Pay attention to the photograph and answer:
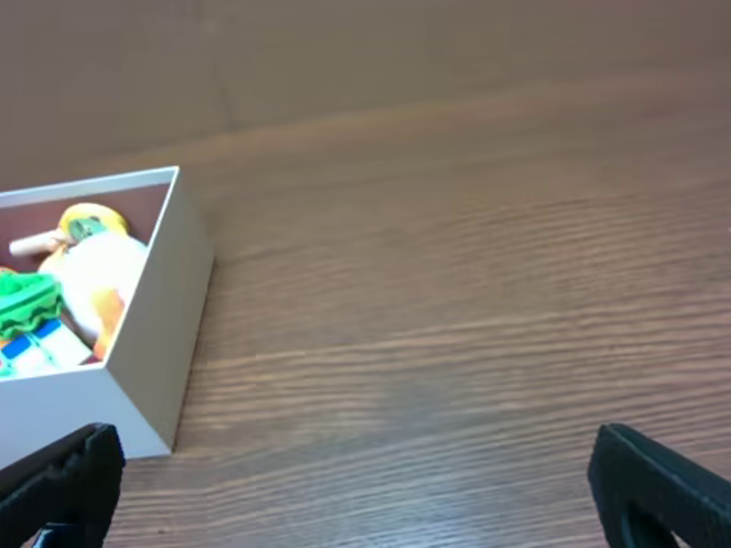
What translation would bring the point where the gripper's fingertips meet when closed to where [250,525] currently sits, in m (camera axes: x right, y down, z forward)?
(-0.058, 0.101, 0.167)

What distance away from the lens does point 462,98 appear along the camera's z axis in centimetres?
61.2

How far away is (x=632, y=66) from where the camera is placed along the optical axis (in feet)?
2.05

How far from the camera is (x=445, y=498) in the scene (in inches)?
10.36

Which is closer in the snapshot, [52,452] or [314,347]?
[52,452]

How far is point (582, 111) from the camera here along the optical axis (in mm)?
554

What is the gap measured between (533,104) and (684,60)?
218 millimetres

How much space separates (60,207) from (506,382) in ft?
1.20

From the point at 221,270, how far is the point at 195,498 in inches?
7.77

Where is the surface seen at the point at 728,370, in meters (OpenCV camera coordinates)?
(0.217, 0.058, 0.301)

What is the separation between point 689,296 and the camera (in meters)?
0.35

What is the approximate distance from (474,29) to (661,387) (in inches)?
17.80

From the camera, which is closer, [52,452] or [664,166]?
[52,452]

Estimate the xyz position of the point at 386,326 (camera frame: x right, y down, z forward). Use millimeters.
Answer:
(14, 38, 355)

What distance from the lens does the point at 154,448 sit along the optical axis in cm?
29.1

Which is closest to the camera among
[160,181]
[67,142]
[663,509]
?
[663,509]

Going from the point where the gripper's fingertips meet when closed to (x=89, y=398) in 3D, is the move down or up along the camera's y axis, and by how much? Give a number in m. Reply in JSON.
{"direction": "down", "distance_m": 0.030}

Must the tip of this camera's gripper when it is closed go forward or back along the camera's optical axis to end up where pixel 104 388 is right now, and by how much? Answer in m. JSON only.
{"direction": "forward", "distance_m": 0.152}

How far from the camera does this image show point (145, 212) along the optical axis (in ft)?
1.30

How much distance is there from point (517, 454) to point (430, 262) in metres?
0.17

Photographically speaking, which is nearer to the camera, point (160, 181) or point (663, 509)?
point (663, 509)

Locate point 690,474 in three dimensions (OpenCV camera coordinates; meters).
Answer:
(0.046, 0.029, 0.072)

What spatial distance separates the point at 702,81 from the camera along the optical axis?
57.5cm

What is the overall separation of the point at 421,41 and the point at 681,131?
0.963 ft

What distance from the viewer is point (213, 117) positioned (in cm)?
61.0

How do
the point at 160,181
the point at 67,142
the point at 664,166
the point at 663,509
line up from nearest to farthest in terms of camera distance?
1. the point at 663,509
2. the point at 160,181
3. the point at 664,166
4. the point at 67,142

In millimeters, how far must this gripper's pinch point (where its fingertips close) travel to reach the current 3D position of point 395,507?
191
